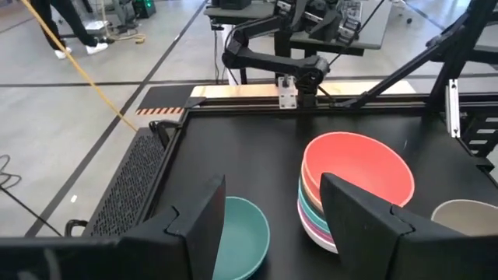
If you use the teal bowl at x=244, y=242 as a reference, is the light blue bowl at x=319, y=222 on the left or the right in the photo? right
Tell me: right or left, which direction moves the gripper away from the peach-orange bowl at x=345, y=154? left
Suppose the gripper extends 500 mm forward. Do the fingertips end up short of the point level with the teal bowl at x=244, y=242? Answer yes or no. no
